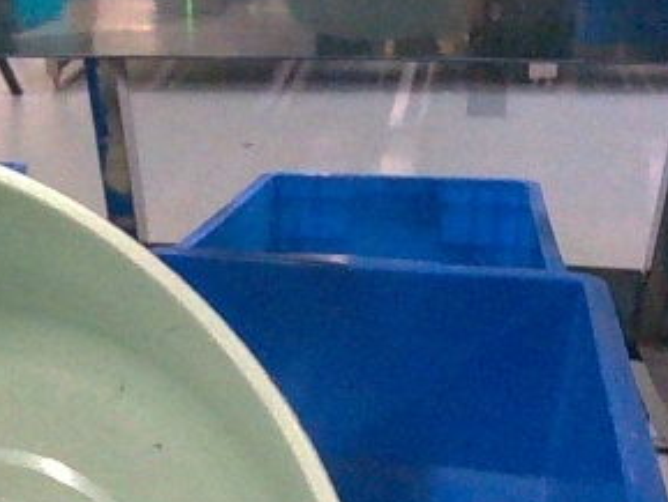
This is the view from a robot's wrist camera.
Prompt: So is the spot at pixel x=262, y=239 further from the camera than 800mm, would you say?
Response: yep

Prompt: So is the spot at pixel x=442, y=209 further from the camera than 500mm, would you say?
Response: yep

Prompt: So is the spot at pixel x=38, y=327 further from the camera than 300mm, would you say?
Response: nope

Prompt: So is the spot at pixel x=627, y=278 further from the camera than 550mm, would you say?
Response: yep

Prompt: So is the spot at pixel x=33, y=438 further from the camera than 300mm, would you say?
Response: nope

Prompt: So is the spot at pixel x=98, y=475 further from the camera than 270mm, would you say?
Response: nope

